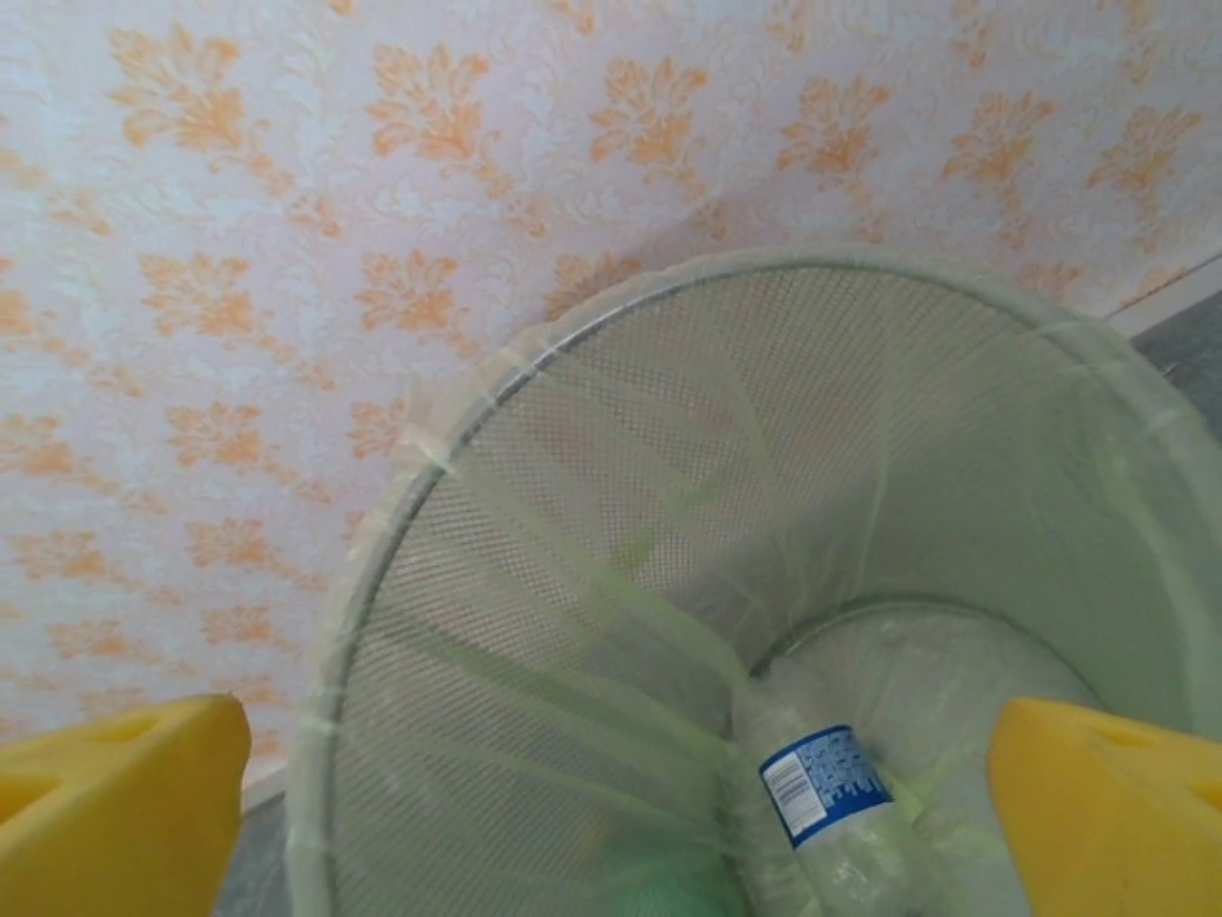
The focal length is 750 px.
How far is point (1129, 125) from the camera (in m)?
0.389
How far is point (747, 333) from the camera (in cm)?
27.3
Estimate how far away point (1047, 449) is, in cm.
21.5
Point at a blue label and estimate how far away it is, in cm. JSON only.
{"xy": [825, 788], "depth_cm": 37.0}
